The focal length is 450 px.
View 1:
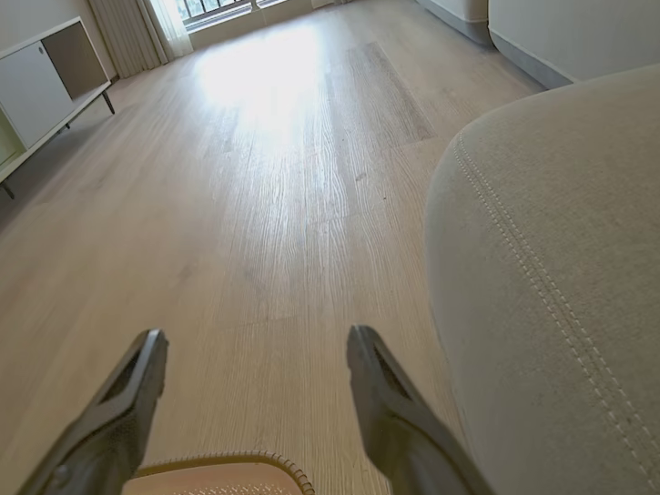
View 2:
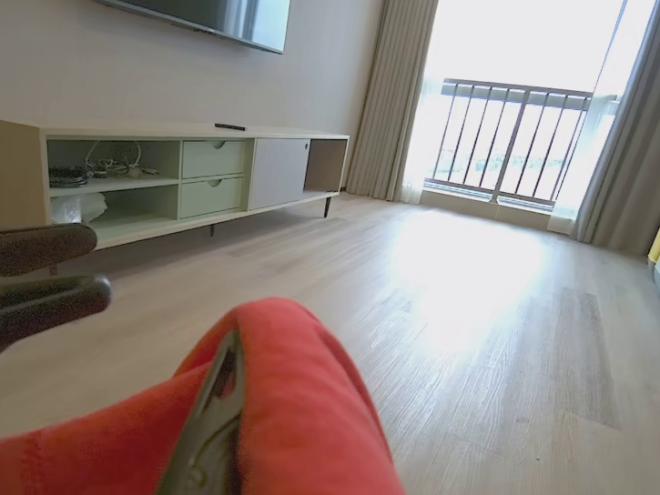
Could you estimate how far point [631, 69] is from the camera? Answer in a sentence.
The estimated depth of point [631, 69] from the camera is 287.4 centimetres.
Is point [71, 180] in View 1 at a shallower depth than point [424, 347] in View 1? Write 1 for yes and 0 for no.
0
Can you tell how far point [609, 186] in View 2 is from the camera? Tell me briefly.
Point [609, 186] in View 2 sits 300.7 centimetres from the camera.
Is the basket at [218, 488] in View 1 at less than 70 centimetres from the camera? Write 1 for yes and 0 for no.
1
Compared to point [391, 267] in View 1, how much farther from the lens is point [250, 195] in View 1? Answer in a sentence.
From the viewpoint, point [250, 195] in View 1 is farther than point [391, 267] in View 1 by approximately 35.1 centimetres.
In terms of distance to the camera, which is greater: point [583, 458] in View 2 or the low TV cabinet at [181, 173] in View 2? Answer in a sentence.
Ranking point [583, 458] in View 2 and the low TV cabinet at [181, 173] in View 2 by depth, the farther comes out as the low TV cabinet at [181, 173] in View 2.
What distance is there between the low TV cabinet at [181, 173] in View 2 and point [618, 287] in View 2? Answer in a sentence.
A string stretched from the low TV cabinet at [181, 173] in View 2 to point [618, 287] in View 2 would measure 198.4 centimetres.
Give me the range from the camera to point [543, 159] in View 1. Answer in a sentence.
From where the picture was taken, point [543, 159] in View 1 is about 37.2 centimetres away.
